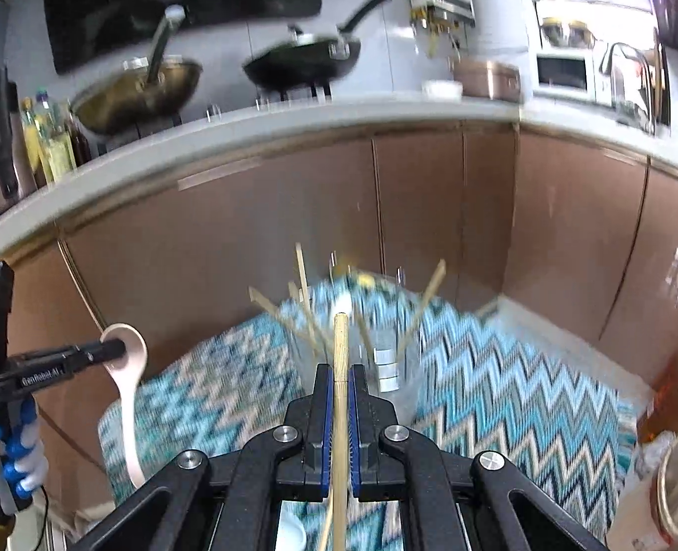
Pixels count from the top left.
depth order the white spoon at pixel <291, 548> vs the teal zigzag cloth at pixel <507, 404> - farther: teal zigzag cloth
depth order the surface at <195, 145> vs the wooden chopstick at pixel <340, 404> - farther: surface at <195, 145>
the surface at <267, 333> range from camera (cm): 48
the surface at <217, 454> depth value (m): 0.30
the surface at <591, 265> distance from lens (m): 0.71
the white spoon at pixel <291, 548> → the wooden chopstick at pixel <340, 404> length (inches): 9
